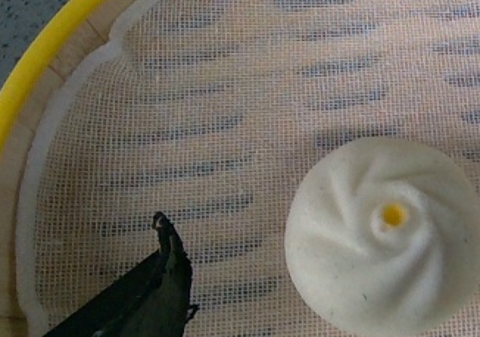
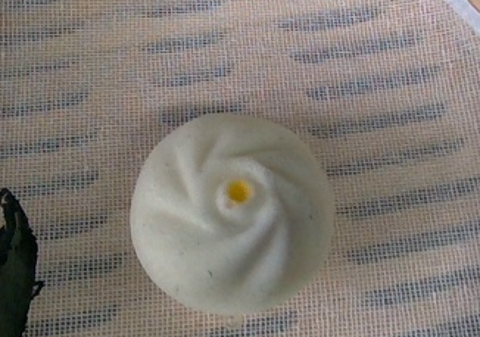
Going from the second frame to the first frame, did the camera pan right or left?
left
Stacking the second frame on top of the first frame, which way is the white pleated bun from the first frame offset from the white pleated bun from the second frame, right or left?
right
